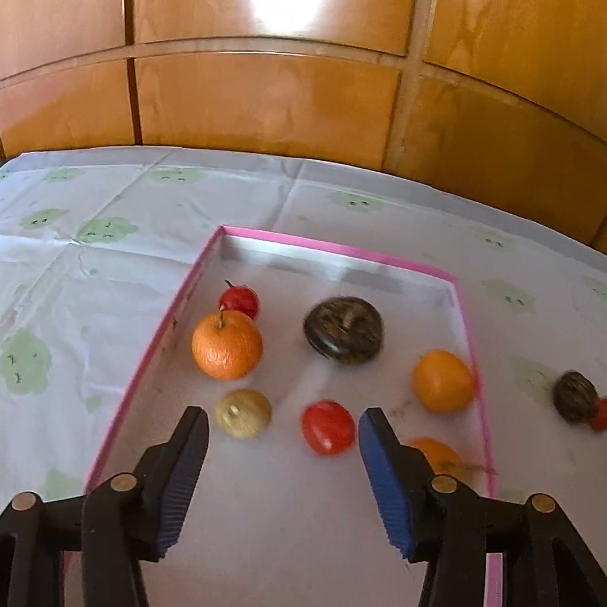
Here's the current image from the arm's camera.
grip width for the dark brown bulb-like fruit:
0.049 m.
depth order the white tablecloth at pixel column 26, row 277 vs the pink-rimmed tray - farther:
The white tablecloth.
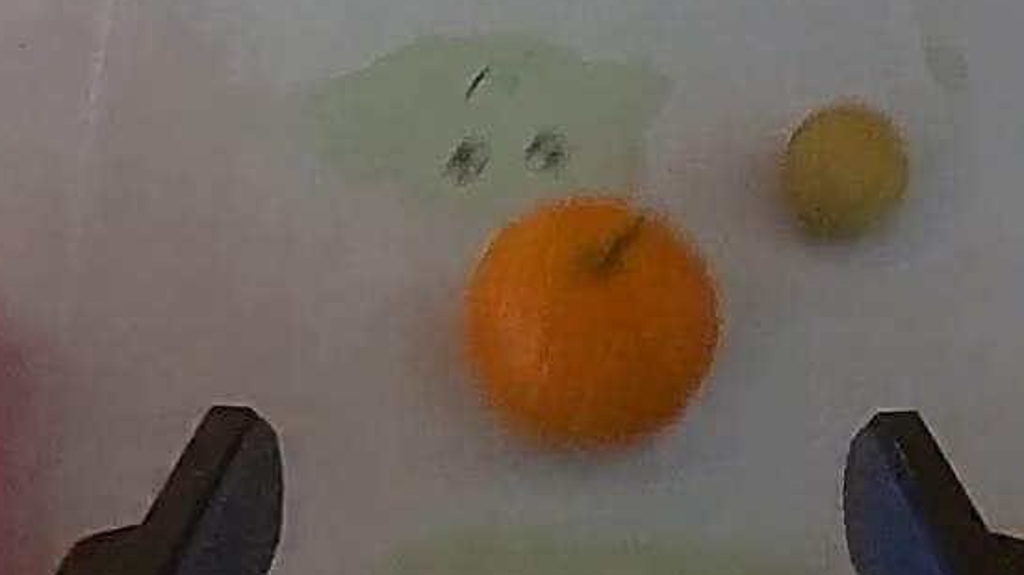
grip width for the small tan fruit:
0.025 m.
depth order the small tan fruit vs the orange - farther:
The small tan fruit.
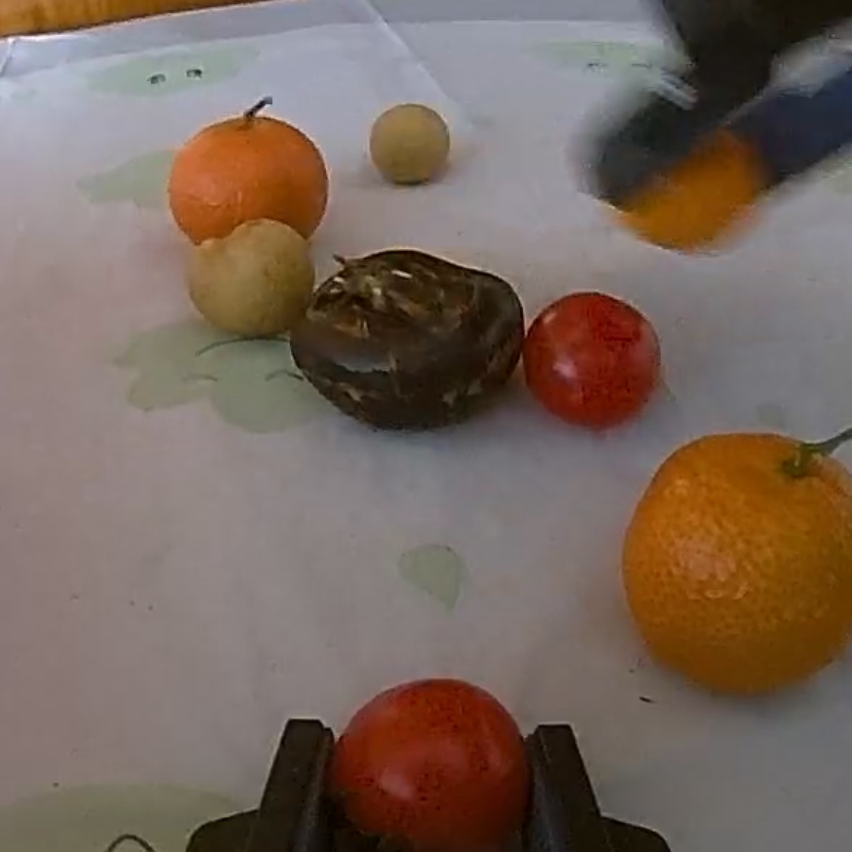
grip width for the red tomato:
0.028 m.
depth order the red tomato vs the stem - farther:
The red tomato.
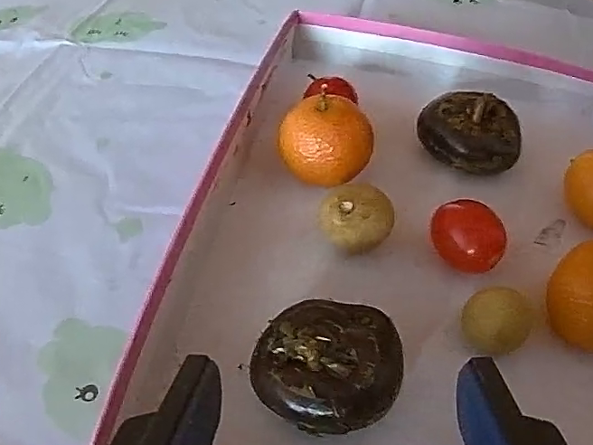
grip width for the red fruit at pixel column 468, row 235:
0.027 m.
